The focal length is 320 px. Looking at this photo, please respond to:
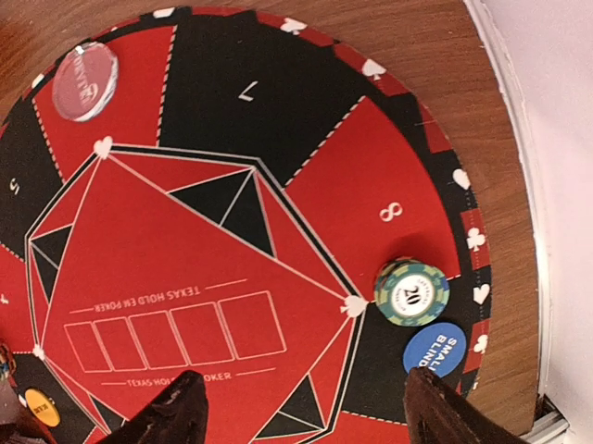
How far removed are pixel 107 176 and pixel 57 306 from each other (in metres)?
0.123

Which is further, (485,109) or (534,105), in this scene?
(534,105)

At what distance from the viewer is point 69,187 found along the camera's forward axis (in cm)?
19.0

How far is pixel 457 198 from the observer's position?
18.8 cm

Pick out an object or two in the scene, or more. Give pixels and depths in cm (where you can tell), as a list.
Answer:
- blue Small Blind button (442, 359): 19.6 cm
- clear disc (86, 82)

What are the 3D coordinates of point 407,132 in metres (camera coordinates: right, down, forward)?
(0.066, -0.054, 0.184)

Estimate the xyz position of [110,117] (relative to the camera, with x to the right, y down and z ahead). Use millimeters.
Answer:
(-133, -71, 185)

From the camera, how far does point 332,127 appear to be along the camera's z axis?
185 millimetres

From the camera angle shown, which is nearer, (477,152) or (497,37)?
(477,152)

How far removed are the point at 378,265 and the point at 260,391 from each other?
12.4 centimetres

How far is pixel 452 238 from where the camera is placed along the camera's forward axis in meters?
0.191

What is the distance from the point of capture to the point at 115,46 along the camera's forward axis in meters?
0.179

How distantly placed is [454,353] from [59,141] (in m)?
0.335

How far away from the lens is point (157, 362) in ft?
0.665

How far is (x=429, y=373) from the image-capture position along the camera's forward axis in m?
0.082

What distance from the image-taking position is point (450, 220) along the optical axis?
190 millimetres

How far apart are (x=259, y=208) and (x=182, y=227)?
53mm

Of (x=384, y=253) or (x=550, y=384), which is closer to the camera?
(x=384, y=253)
